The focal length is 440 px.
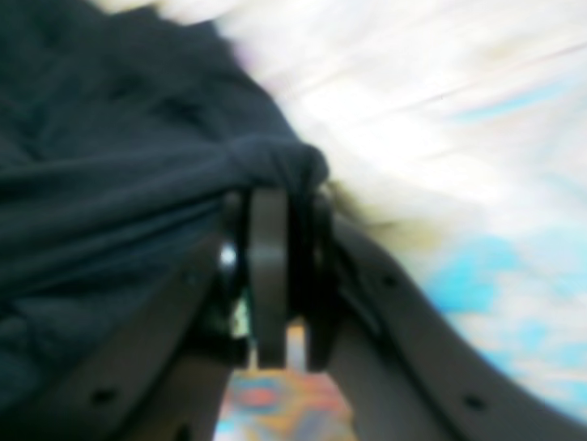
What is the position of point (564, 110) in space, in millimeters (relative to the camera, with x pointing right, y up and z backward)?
(86, 35, -144)

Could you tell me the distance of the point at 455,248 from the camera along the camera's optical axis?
15.4 centimetres

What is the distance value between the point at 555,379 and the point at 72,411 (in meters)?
0.141

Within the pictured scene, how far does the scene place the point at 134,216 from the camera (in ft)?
0.587

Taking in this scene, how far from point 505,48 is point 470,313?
0.295 ft

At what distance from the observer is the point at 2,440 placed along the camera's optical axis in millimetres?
48

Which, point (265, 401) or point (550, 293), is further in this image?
point (265, 401)

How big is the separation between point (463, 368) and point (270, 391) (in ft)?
0.430

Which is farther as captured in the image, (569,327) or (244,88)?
(244,88)

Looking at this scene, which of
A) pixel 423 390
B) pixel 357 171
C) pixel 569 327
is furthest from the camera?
pixel 357 171

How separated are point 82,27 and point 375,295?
0.223 metres

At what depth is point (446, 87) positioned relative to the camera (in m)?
0.160

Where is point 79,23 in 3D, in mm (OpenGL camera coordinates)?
(-110, 101, -230)

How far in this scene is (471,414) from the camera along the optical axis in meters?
0.055

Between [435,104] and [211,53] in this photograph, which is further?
[211,53]

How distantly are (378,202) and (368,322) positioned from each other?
0.095 meters

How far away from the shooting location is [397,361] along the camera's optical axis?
68 millimetres

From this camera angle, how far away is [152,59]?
0.200 m

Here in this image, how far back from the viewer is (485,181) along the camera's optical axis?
15.2 centimetres

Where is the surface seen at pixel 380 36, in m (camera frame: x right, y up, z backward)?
(0.033, 0.070, -0.172)

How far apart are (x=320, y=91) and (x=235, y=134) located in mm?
39

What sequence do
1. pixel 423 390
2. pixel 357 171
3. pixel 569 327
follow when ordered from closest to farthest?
pixel 423 390, pixel 569 327, pixel 357 171

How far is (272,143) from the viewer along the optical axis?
6.70 inches
